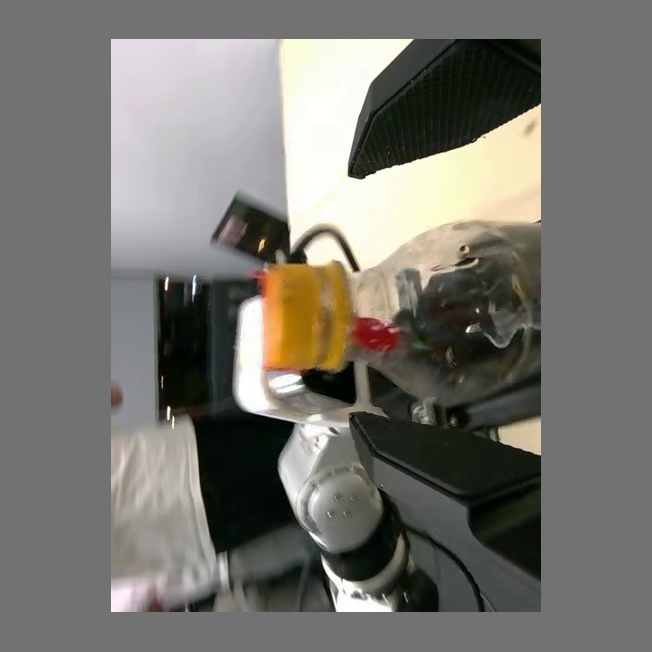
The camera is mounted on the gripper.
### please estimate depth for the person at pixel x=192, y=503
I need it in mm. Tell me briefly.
The depth is 844 millimetres.

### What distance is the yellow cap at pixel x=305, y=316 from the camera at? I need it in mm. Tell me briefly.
It's 77 millimetres away.

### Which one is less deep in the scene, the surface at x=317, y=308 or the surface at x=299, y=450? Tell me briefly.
Pretty sure it's the surface at x=317, y=308.

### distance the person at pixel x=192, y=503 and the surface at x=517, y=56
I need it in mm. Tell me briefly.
Around 983 millimetres.

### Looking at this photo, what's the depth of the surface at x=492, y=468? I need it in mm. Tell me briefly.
I'd estimate 65 millimetres.

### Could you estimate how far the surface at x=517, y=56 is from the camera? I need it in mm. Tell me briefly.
Depth: 61 millimetres.

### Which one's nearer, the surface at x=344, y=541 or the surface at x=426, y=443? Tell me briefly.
the surface at x=426, y=443

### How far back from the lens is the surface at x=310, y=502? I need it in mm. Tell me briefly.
Roughly 215 millimetres.

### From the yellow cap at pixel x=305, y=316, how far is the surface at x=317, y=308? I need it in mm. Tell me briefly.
That's roughly 3 millimetres.

